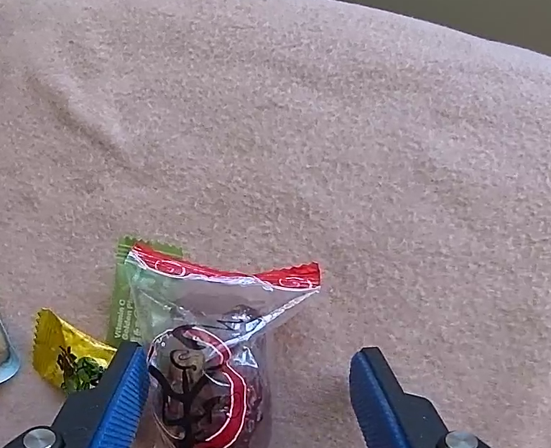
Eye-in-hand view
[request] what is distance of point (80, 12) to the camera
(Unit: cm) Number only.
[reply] 18.8
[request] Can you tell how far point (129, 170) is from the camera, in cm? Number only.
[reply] 15.6
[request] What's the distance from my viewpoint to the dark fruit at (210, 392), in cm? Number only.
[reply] 9.8
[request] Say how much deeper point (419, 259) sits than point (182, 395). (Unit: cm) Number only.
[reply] 3.8
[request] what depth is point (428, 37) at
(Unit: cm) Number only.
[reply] 16.3
